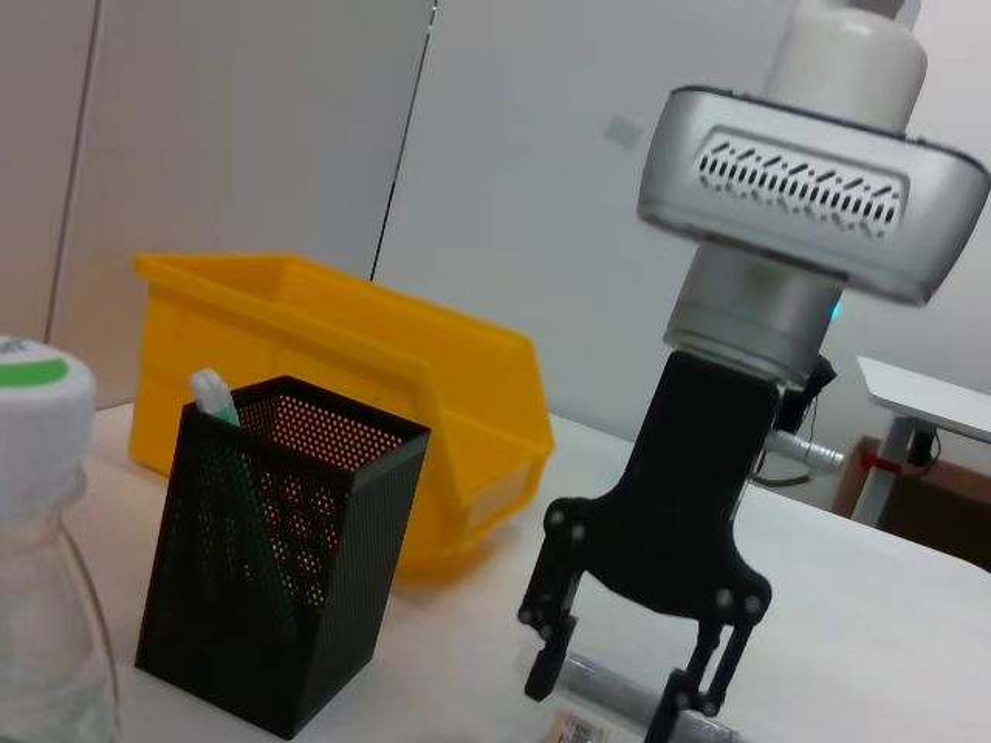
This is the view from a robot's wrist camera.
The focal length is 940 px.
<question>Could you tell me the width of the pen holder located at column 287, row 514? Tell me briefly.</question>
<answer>9.6 cm or so.</answer>
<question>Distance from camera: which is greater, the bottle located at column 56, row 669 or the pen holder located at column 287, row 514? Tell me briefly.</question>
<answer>The pen holder.</answer>
